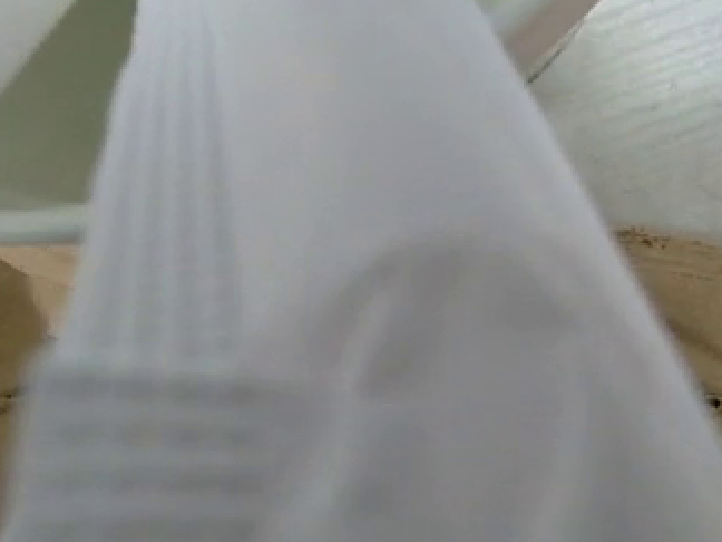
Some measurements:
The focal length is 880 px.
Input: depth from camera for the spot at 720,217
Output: 195 millimeters
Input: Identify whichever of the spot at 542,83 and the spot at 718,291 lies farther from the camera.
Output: the spot at 542,83
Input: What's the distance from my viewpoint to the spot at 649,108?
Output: 195 millimeters
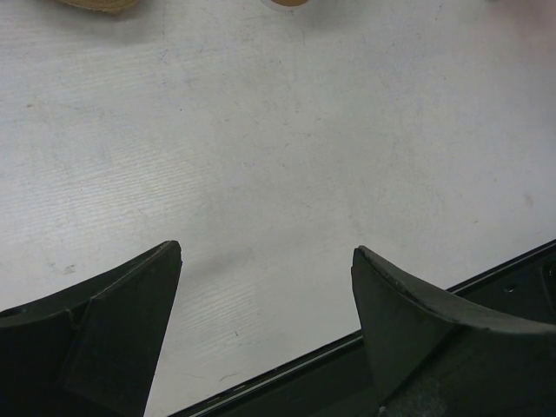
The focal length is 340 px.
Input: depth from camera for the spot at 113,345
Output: 90 millimeters
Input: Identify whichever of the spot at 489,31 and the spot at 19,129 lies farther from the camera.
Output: the spot at 489,31
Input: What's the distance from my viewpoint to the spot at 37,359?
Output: 62 millimeters
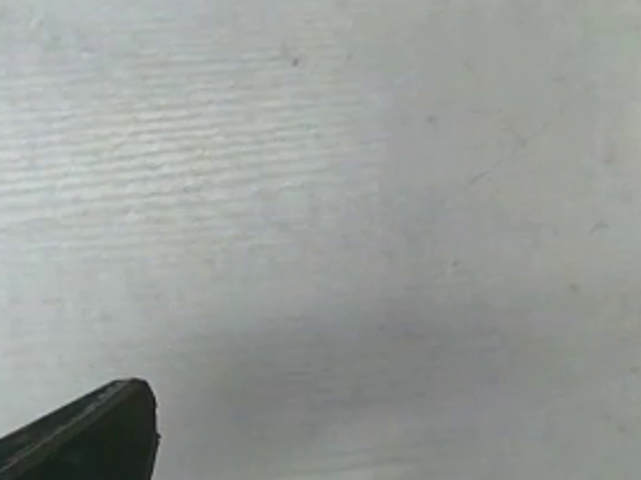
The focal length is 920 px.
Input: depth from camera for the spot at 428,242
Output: 260 millimeters
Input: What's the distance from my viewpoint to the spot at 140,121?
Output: 254 millimeters
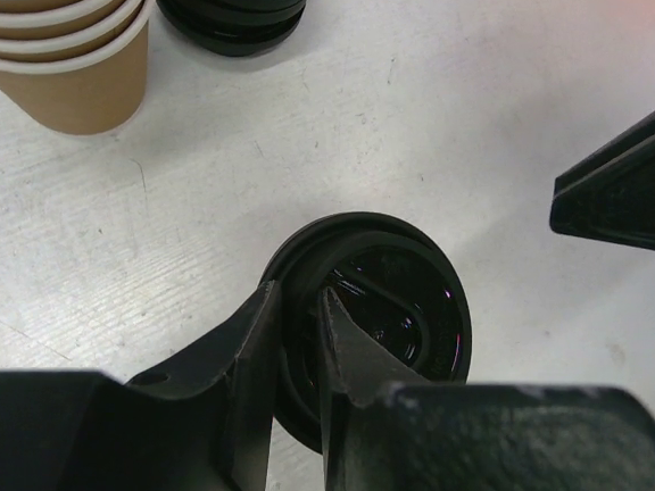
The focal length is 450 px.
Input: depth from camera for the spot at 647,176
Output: 130 millimeters
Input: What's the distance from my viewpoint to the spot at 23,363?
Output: 212 millimeters
